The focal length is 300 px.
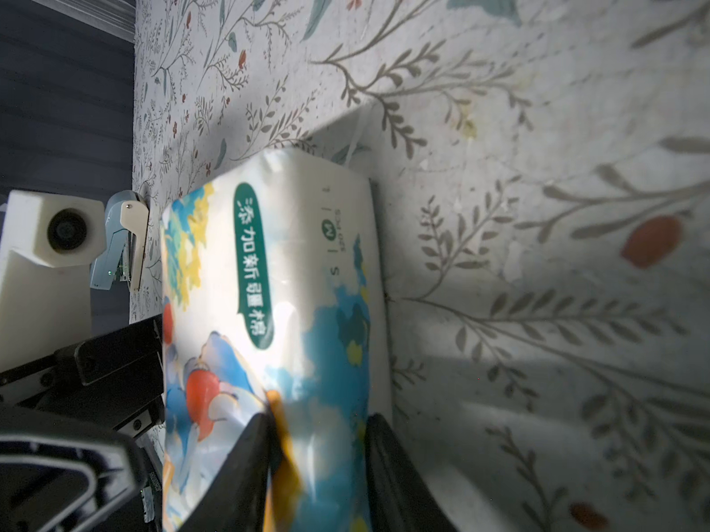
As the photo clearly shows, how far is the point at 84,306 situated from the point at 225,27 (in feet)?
0.71

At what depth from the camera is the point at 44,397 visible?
12.2 cm

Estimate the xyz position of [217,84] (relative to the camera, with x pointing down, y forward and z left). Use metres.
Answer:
(-0.140, 0.234, 0.115)

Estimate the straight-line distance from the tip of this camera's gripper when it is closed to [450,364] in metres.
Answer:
0.04

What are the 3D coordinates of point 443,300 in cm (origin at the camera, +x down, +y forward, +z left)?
(1.0, 10.1, -2.8)

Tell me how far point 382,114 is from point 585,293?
0.285ft

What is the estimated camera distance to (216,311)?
0.327 ft

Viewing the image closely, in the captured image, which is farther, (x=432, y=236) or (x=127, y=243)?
(x=127, y=243)

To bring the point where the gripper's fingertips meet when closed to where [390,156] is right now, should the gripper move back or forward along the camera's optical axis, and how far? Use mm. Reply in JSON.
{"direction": "forward", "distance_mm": 21}

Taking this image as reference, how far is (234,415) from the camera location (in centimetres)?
9.5

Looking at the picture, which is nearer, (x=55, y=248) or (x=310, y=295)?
(x=310, y=295)

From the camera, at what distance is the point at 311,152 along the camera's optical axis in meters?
0.15

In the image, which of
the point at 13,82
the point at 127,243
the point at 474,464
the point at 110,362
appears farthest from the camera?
the point at 13,82

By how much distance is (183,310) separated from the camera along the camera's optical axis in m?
0.11

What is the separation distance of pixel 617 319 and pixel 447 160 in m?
0.06

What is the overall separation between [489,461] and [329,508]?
4.7cm

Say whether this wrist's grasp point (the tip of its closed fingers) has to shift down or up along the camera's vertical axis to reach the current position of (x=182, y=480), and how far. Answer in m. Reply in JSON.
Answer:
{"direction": "down", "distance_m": 0.029}

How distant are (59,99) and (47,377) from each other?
642 millimetres

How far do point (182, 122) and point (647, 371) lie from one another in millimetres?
376

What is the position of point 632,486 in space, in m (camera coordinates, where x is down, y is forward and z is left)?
(0.044, 0.072, -0.059)

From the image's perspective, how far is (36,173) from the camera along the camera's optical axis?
1.524ft

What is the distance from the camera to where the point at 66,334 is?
13.5 centimetres

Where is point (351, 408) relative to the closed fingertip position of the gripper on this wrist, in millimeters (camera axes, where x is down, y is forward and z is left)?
(-11, -7, -9)

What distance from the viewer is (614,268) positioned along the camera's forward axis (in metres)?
0.07

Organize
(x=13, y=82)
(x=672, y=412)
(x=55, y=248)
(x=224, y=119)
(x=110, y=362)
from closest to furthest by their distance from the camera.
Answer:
(x=672, y=412)
(x=55, y=248)
(x=110, y=362)
(x=224, y=119)
(x=13, y=82)

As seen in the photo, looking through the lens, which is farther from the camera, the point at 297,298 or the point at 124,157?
the point at 124,157

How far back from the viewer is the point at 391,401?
0.367ft
